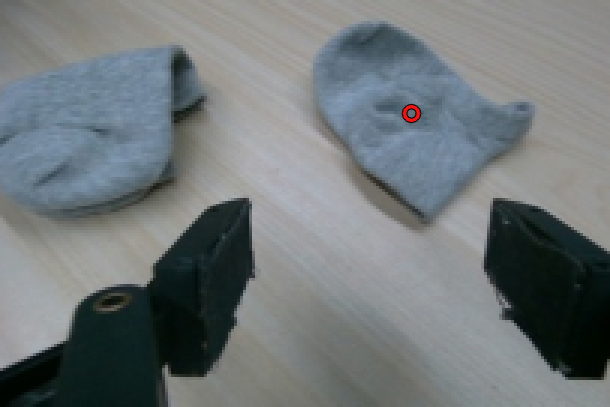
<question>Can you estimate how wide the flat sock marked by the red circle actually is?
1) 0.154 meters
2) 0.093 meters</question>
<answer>2</answer>
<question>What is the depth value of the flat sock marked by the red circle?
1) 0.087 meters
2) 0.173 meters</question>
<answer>2</answer>
